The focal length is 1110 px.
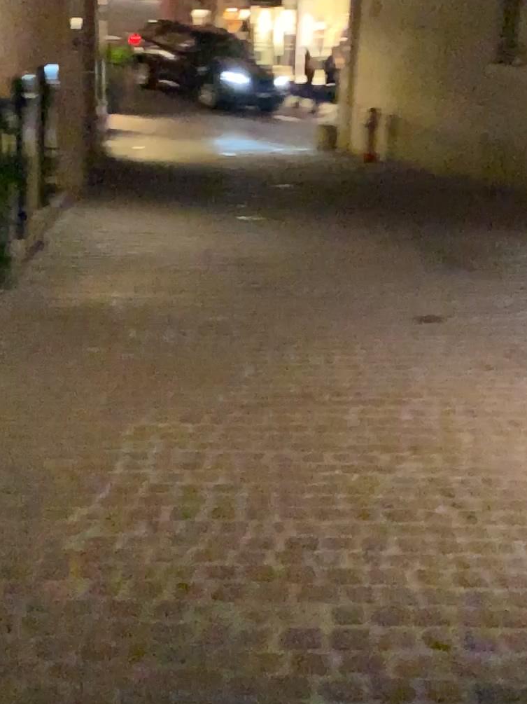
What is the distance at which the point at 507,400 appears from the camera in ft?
15.6

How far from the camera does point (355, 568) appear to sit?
10.4ft

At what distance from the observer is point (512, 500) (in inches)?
146

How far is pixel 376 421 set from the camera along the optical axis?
4.43 m

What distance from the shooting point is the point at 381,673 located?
266 cm

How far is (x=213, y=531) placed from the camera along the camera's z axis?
338 cm

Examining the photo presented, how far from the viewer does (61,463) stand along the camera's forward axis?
3867 millimetres

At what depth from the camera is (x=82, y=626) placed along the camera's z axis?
2791mm

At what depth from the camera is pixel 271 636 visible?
2.80 m
